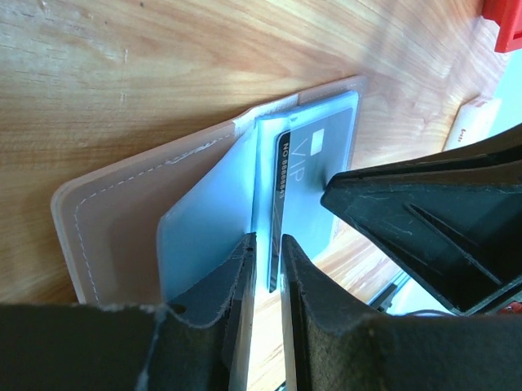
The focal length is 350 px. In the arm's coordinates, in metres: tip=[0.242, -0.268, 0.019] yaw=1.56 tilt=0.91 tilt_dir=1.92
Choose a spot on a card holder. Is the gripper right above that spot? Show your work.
Card holder: pixel (109, 205)
Where the gripper would land: (262, 237)
Offset right in the picture ≈ -0.055 m
Offset up in the picture ≈ 0.044 m
Picture right, in the arm's axes = (cos(yaw), sin(yaw)) = (cos(1.56), sin(1.56)) = (0.011, 1.000)
Picture up, in the arm's axes = (-sin(yaw), cos(yaw)) = (-1.000, 0.011)
Move = offset right × picture right + offset up × picture up = -0.055 × (0.011, 1.000) + 0.044 × (-1.000, 0.011) = (-0.045, -0.055) m
Goal = tip + move = (0.242, -0.268) + (-0.045, -0.055) = (0.197, -0.323) m
Length of the move = √((-0.045)² + (-0.055)²) = 0.071 m
Lined up (within 0.02 m)? 0.071 ≥ 0.02, so no
